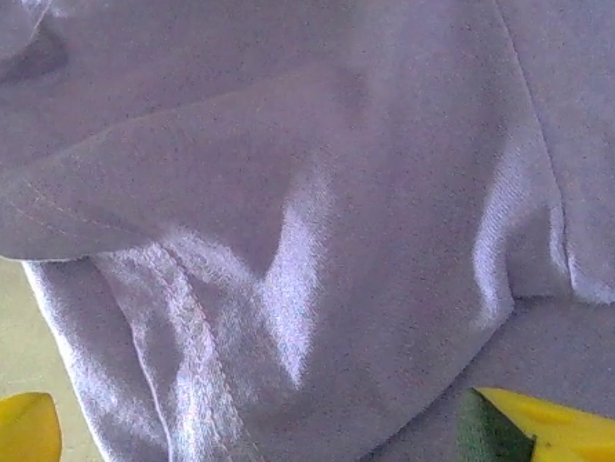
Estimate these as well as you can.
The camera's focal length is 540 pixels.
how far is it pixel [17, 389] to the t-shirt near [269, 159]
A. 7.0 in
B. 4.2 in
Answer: B
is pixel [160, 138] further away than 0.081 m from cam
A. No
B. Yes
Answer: B
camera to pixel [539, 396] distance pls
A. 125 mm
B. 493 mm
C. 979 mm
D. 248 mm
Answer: A
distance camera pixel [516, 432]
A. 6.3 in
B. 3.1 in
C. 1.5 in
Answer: B
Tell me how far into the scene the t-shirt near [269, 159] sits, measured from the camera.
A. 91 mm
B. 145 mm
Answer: B
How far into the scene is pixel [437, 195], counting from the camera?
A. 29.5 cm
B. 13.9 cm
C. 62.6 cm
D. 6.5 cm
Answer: B
